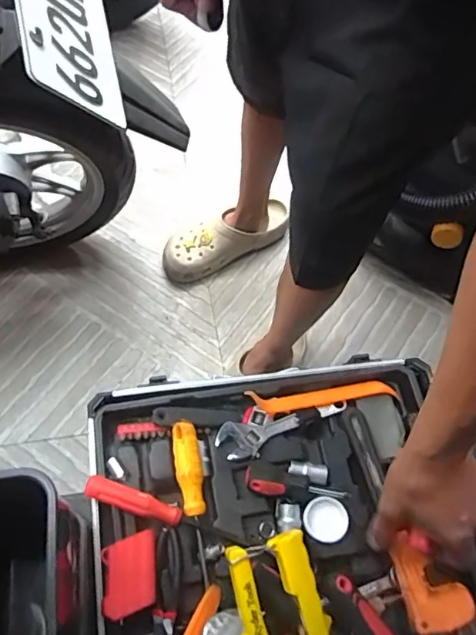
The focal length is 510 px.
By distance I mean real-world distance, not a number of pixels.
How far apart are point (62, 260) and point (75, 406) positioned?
31.0 cm

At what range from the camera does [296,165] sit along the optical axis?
515 millimetres

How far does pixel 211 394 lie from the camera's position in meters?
0.523

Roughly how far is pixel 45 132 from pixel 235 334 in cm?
46.9

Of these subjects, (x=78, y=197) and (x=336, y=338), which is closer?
(x=78, y=197)

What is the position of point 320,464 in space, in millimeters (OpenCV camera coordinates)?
(84, 151, 515)

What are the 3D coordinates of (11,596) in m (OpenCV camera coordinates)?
(-0.252, 0.311, 0.535)

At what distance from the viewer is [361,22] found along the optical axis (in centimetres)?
42.8

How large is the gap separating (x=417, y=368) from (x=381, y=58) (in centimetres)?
30.2

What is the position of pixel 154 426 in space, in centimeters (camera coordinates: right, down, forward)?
(-8.6, 11.2, 51.2)

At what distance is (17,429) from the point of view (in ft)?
2.792

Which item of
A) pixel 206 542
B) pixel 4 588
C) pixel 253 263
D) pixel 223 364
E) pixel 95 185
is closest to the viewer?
pixel 206 542

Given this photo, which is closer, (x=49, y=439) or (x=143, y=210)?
(x=49, y=439)

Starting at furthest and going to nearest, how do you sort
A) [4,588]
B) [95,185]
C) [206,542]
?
[95,185] → [4,588] → [206,542]

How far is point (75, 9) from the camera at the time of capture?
0.580 metres

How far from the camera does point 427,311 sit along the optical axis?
3.347ft

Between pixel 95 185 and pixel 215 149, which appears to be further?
pixel 215 149

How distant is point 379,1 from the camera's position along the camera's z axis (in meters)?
0.409

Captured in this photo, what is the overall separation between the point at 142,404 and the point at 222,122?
0.963 m

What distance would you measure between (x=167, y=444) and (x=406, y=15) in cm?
41.4

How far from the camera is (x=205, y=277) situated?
3.331 ft

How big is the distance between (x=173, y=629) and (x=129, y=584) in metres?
0.058

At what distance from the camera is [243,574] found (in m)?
0.406
